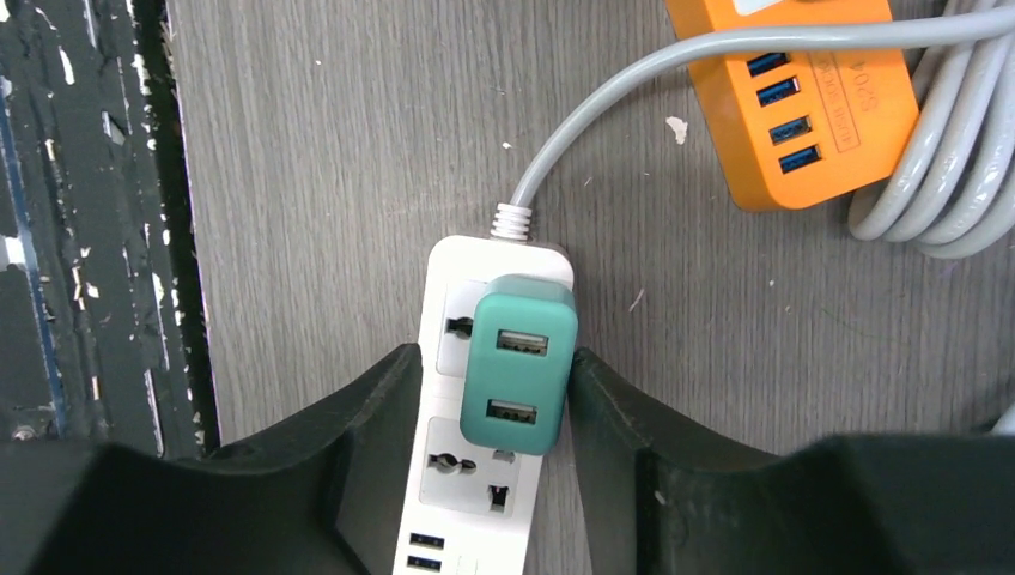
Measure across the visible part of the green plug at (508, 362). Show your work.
True size ≈ 2.5 cm
Endpoints: (468, 356), (568, 371)
Apparent size = sqrt((568 - 468)^2 + (371 - 356)^2) = 101 px
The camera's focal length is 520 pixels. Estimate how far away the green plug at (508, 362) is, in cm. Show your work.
Distance from the camera = focal length * true size / apparent size = 520 * 2.5 / 101 = 12.9 cm
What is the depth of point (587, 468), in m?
0.115
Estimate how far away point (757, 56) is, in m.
0.155
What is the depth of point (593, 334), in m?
0.203
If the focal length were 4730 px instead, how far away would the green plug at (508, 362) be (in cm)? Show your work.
Distance from the camera = focal length * true size / apparent size = 4730 * 2.5 / 101 = 117.1 cm
